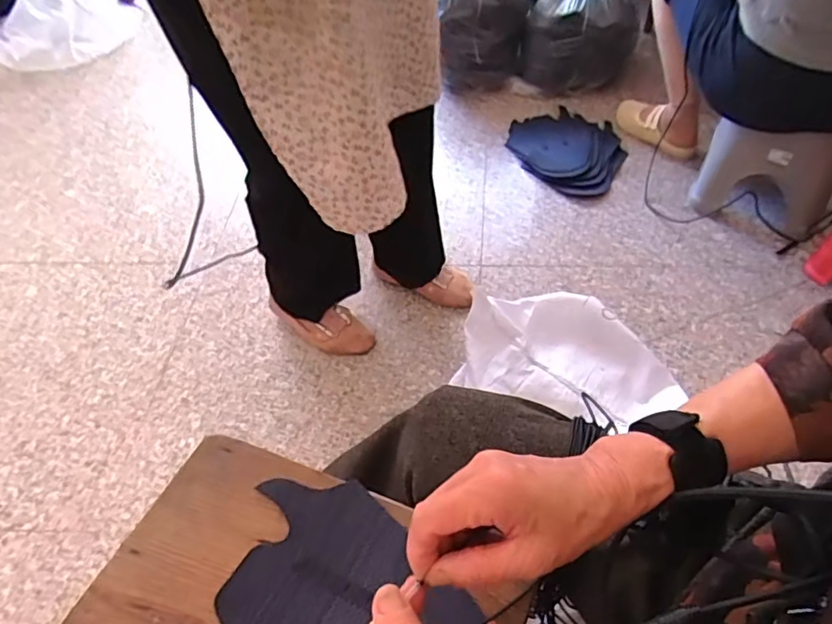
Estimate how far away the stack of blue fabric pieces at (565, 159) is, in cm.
136.2
